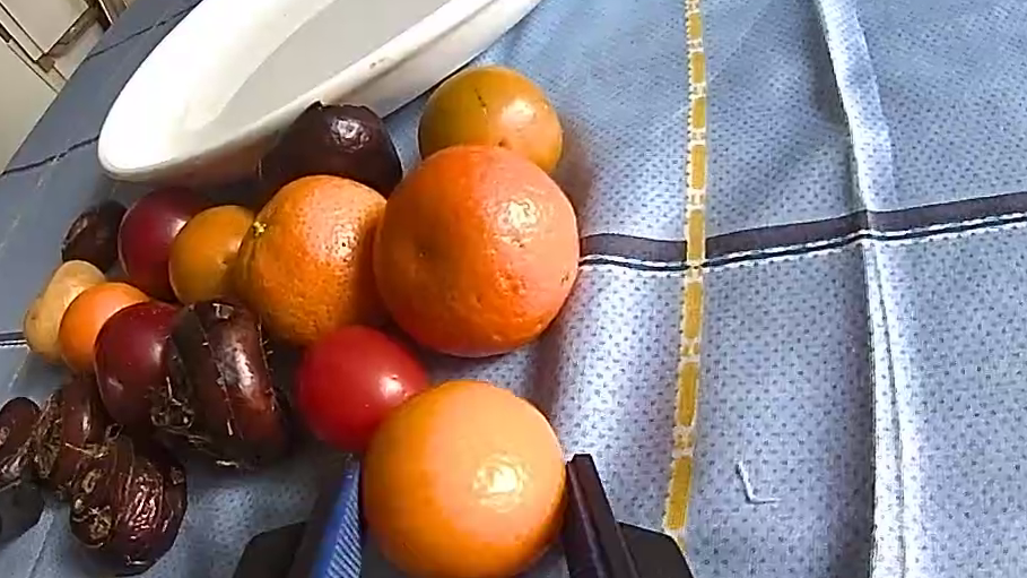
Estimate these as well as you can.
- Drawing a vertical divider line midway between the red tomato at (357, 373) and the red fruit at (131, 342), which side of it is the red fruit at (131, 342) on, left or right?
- Left
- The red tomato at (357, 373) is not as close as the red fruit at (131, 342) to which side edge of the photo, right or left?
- Left
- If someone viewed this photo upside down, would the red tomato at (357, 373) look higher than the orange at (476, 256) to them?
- Yes
